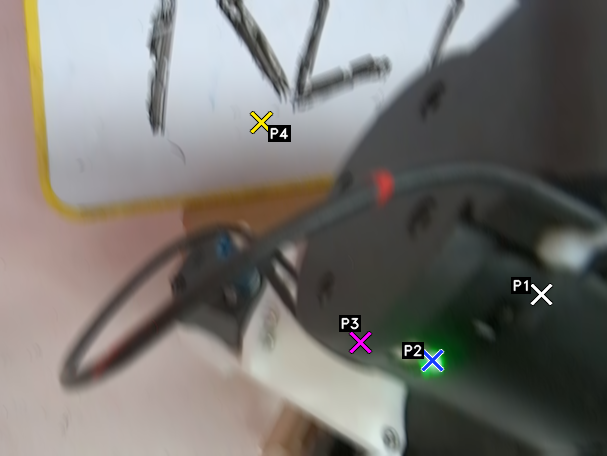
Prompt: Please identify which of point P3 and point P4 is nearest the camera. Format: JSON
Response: {"result": "point P3"}

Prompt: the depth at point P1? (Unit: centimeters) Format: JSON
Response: {"result_cm": 10.3}

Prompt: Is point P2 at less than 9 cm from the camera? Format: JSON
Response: {"result": false}

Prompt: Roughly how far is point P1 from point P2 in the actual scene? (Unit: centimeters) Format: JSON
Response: {"result_cm": 2.1}

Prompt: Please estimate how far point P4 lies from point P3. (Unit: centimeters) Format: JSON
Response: {"result_cm": 22.9}

